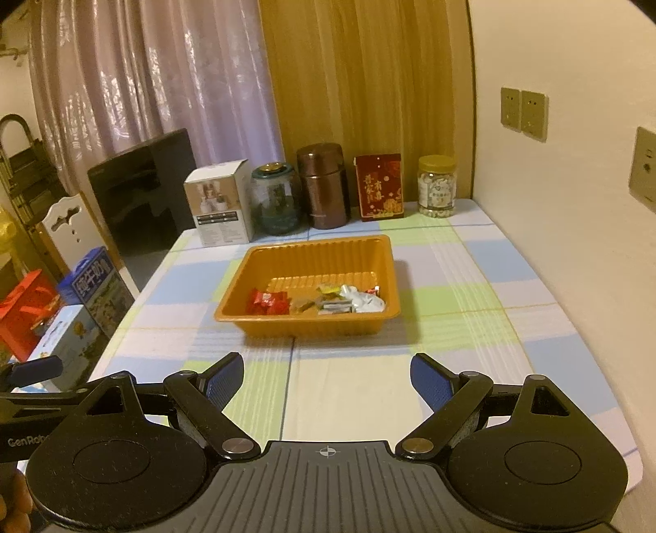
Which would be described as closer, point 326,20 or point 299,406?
point 299,406

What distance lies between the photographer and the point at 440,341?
0.42 meters

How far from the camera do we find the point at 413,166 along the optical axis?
74.6cm

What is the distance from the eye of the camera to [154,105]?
4.217 ft

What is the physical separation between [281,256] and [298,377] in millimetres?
257

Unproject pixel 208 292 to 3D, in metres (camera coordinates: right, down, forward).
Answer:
(-0.245, 0.019, 0.596)

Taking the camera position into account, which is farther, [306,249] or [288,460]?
[306,249]

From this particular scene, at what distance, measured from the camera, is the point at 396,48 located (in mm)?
556

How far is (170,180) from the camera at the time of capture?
87.4cm

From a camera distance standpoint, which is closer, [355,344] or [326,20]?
[355,344]

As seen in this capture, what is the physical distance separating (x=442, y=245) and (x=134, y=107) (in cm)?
173.3

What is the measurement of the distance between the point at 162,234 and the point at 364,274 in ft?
2.45

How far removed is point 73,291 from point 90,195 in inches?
51.12

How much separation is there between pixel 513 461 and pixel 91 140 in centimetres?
221.7

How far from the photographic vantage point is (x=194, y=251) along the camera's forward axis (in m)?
0.74

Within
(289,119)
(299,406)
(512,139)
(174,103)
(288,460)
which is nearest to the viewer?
(288,460)

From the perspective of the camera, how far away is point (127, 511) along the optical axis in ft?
0.10

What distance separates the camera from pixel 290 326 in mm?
446

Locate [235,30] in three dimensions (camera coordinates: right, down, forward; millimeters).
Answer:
(-456, -1250, 1083)

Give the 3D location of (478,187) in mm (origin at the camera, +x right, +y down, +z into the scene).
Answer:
(413, -263, 740)

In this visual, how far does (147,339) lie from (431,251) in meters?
0.59

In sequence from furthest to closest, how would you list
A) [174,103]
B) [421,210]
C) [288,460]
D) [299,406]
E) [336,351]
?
[174,103] > [421,210] > [336,351] > [299,406] > [288,460]

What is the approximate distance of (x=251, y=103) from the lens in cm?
134.1
